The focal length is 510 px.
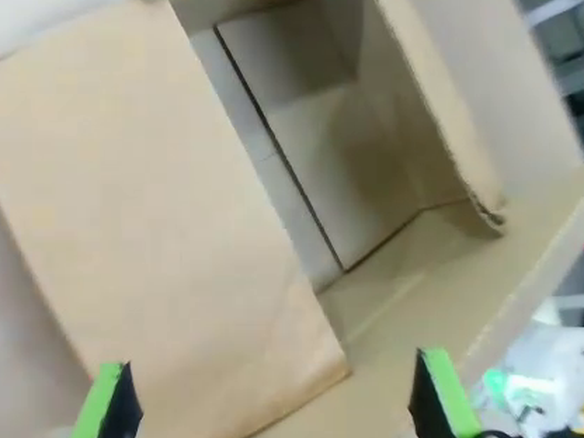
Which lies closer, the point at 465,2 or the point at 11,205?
the point at 11,205

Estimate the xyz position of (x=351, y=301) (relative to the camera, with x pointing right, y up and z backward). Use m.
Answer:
(0.046, -0.062, -0.380)

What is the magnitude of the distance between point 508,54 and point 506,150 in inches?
6.19

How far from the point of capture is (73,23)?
0.23m

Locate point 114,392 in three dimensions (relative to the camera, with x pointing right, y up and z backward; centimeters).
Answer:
(-4.5, -4.5, -12.0)

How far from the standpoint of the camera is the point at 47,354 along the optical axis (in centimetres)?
31.8

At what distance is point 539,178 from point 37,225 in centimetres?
62.7

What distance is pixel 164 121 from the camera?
9.69 inches

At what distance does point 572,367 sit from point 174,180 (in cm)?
67.2

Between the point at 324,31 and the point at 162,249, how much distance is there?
0.32m

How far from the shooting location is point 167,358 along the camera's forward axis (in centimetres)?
24.6

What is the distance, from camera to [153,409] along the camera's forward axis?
0.801ft

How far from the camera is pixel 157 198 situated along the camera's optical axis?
246 mm

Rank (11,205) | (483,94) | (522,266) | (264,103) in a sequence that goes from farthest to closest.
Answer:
(483,94)
(264,103)
(522,266)
(11,205)

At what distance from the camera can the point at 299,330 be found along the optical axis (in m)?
0.26

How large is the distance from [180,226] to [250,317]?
0.06m

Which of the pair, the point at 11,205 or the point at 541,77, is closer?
the point at 11,205

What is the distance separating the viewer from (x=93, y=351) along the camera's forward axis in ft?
0.78

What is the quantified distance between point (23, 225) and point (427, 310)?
0.756 ft

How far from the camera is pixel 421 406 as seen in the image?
0.416 feet

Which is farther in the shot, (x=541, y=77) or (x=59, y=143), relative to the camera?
(x=541, y=77)

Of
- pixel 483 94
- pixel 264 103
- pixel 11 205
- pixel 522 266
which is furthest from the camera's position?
pixel 483 94

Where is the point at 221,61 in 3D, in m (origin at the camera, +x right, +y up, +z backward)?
(-0.058, 0.133, -0.413)
